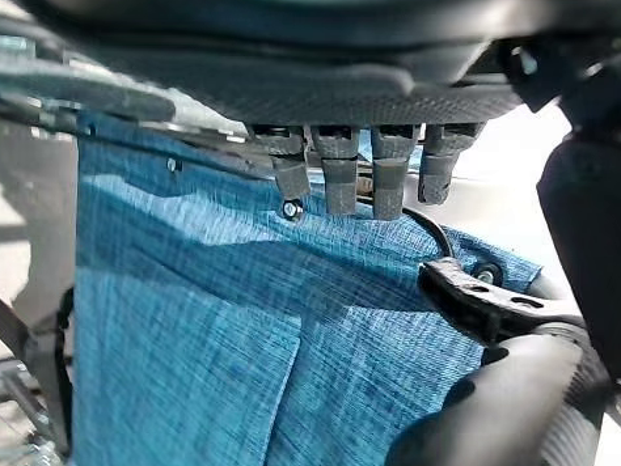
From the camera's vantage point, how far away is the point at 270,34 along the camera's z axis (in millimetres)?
59

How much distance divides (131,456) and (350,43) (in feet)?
1.418

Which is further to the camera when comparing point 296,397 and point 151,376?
point 151,376

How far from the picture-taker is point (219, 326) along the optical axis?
0.948ft

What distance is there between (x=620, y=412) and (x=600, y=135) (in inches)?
2.54

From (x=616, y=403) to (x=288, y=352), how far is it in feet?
0.633

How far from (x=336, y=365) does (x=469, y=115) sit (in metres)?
0.180

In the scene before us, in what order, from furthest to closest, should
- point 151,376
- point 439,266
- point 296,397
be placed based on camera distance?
point 151,376 → point 296,397 → point 439,266

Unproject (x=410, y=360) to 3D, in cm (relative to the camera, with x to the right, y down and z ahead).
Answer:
(5.3, 6.8, 20.3)

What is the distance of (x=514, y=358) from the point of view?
0.264 feet

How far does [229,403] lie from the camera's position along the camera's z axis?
0.925 feet

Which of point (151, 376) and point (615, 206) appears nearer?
point (615, 206)

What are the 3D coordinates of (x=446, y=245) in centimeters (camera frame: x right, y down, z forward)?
(7.0, 0.6, 19.8)

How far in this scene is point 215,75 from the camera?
7.0cm

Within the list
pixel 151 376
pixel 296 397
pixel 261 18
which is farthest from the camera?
pixel 151 376

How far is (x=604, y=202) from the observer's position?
0.198ft

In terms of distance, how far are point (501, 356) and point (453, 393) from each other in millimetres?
20

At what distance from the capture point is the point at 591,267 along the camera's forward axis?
6.9 centimetres

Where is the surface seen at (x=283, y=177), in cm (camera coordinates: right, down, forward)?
(-1.0, -2.2, 16.3)

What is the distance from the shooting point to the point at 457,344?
188 mm

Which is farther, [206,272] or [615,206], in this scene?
[206,272]

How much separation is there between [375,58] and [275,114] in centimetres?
3.6

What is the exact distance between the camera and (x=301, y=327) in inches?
9.69
